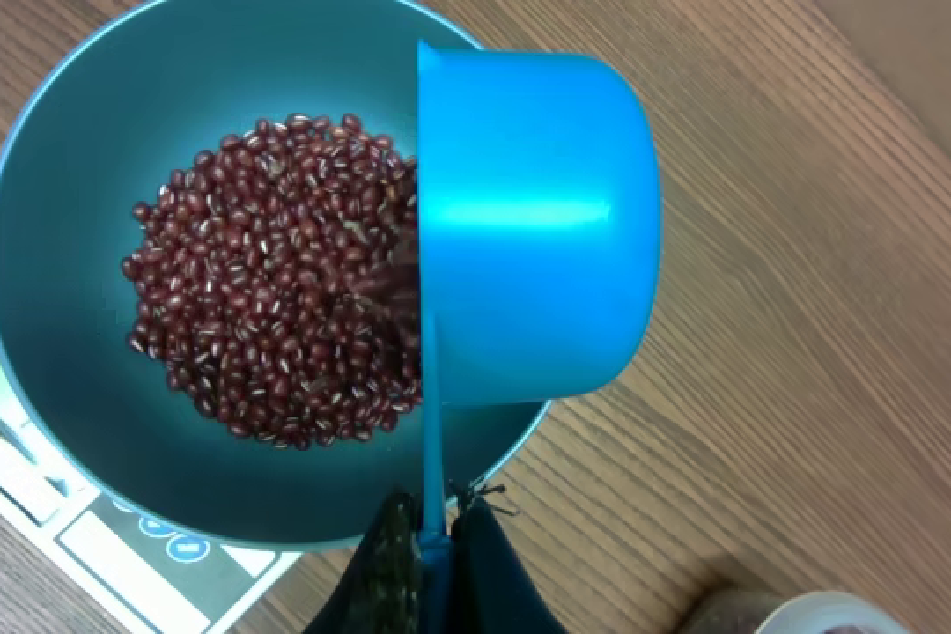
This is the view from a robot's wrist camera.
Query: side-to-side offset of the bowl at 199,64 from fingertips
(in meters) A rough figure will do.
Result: The left/right displacement of the bowl at 199,64 relative to the tool tip is 0.08 meters to the left.
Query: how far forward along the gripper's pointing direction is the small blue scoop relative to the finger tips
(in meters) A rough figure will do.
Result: The approach-axis offset between the TCP and the small blue scoop is 0.03 meters.
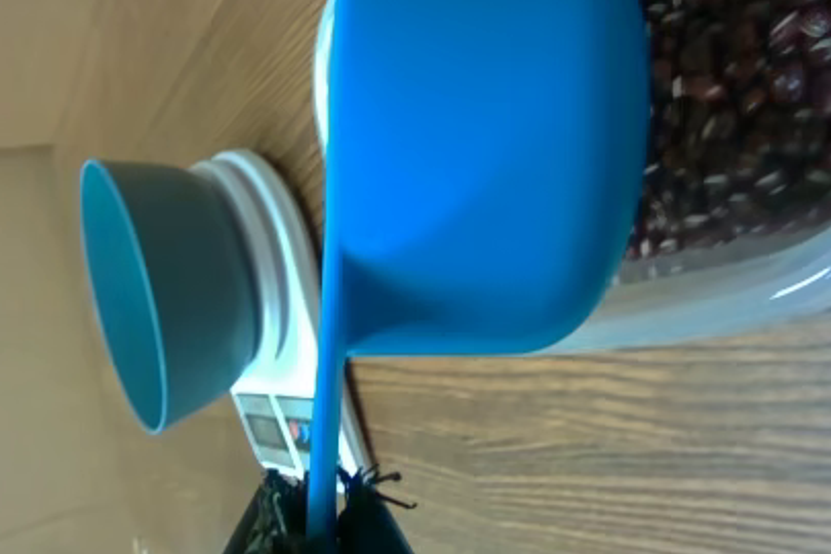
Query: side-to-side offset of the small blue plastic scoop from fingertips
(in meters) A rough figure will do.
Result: The left/right displacement of the small blue plastic scoop relative to the tool tip is 0.02 meters to the right.
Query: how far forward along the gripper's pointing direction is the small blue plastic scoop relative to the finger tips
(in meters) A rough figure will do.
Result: The approach-axis offset between the TCP and the small blue plastic scoop is 0.03 meters.
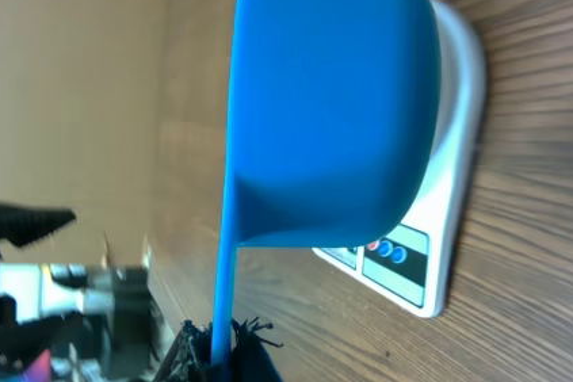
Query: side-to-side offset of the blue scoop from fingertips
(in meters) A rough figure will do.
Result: The left/right displacement of the blue scoop relative to the tool tip is 0.02 meters to the right.
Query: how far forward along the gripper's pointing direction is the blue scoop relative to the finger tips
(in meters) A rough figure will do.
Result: The approach-axis offset between the TCP and the blue scoop is 0.03 meters.
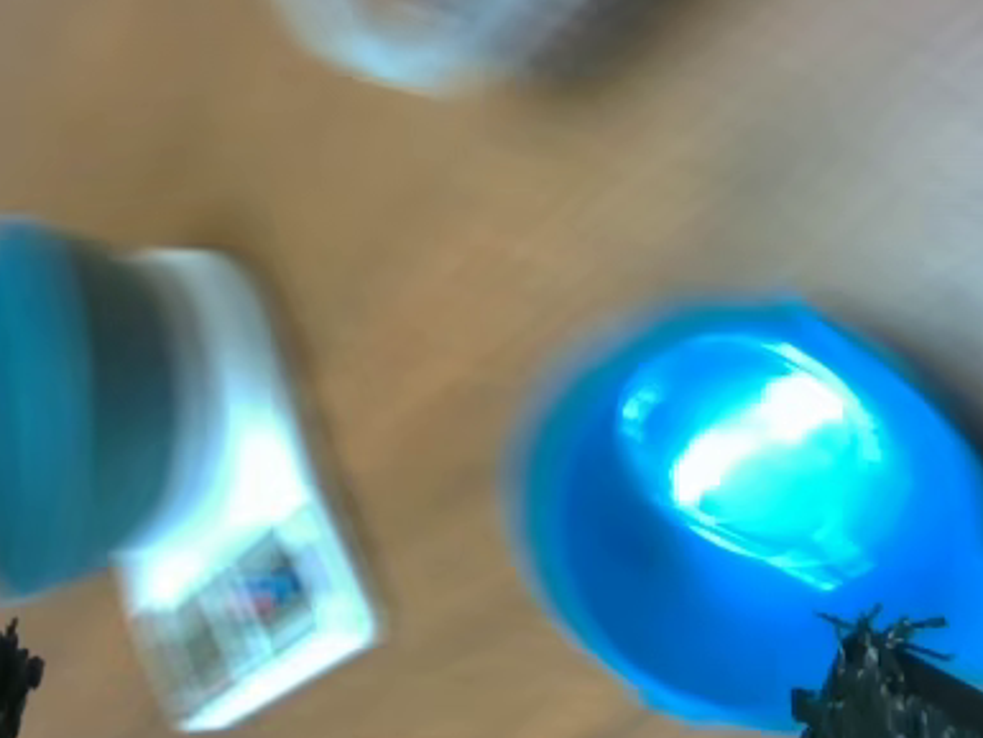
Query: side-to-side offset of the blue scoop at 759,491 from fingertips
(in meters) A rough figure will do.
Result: The left/right displacement of the blue scoop at 759,491 relative to the tool tip is 0.08 meters to the right.
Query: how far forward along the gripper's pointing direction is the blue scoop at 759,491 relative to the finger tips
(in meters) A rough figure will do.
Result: The approach-axis offset between the TCP and the blue scoop at 759,491 is 0.10 meters.
